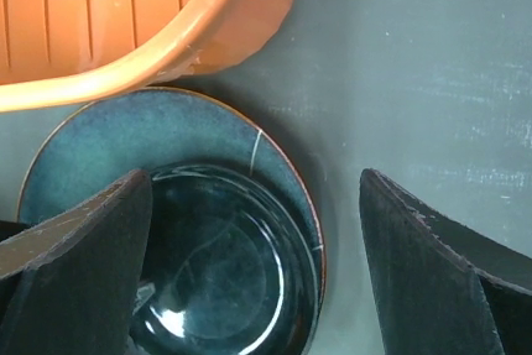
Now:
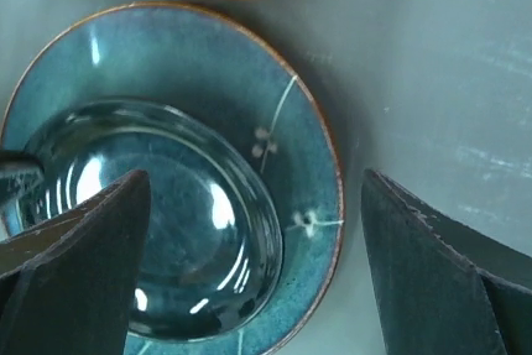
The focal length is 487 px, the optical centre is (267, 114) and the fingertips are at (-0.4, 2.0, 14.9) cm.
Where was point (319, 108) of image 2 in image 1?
[286, 153]
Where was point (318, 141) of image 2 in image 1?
[290, 181]
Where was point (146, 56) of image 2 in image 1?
[133, 134]
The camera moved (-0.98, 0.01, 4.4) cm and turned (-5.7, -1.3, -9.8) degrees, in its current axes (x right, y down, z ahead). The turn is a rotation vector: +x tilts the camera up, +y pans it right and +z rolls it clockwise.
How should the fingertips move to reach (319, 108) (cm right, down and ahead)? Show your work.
Same point in image 1: (286, 153)
Lens distortion: small
Without the rotation = (286, 153) rotated by (5.7, 1.3, 9.8) degrees = (294, 108)
Shift in x = 294 - 319 = -25 px
Pixels from centre = 294 - 267 = 27 px
Depth = (focal length * move right - pixels from centre * move ahead) / shift = (487 * (-0.98) - 27 * 4.4) / (-25) = (-477.26 - 118.8) / (-25) = -596.06 / (-25) = 23.8 cm
Right of the camera = (x - centre x) * depth / focal length = (319 - 267) * 23.8 / 487 = 2.5 cm
Down from the camera = (y - centre y) * depth / focal length = (108 - 114) * 23.8 / 487 = -0.3 cm
From the fingertips = (right, down, depth) - fingertips = (2.5, -0.3, 23.8) - (-0.4, 2.0, 14.9) = (2.9, -2.3, 8.9) cm
Is that point where the fingertips would close? no
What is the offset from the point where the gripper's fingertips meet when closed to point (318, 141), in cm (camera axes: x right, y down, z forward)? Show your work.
Same point in image 1: (290, 181)
Lens distortion: small
Without the rotation = (290, 181) rotated by (5.7, 1.3, 9.8) degrees = (293, 136)
Shift in x = 293 - 318 = -25 px
Pixels from centre = 293 - 267 = 26 px
Depth = (focal length * move right - pixels from centre * move ahead) / shift = (487 * (-0.98) - 26 * 4.4) / (-25) = (-477.26 - 114.4) / (-25) = -591.66 / (-25) = 23.7 cm
Right of the camera = (x - centre x) * depth / focal length = (318 - 267) * 23.7 / 487 = 2.5 cm
Down from the camera = (y - centre y) * depth / focal length = (141 - 114) * 23.7 / 487 = 1.3 cm
From the fingertips = (right, down, depth) - fingertips = (2.5, 1.3, 23.7) - (-0.4, 2.0, 14.9) = (2.9, -0.7, 8.8) cm
Is that point where the fingertips would close? no
